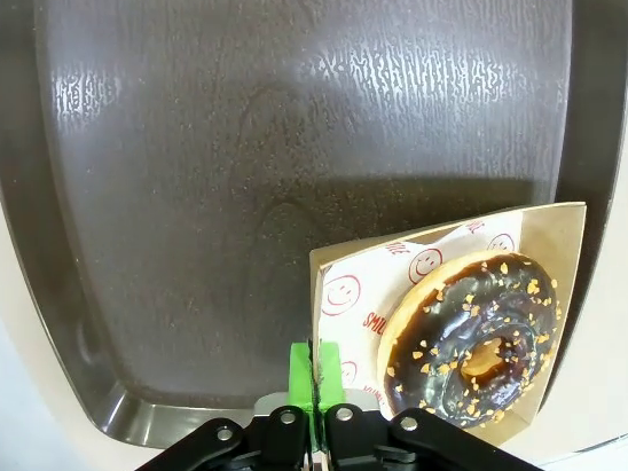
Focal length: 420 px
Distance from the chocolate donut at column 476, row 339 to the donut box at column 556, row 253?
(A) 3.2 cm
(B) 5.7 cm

B

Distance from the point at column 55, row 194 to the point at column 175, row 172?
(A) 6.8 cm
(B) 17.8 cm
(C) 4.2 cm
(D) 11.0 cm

A

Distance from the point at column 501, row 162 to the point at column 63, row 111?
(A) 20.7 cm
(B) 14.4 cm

A

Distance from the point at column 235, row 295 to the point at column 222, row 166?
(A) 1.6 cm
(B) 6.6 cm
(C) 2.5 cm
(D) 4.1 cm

B

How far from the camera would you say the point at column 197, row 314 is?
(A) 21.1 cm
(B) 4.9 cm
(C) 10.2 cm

A

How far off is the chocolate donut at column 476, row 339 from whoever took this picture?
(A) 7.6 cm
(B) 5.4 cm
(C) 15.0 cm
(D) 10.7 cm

C

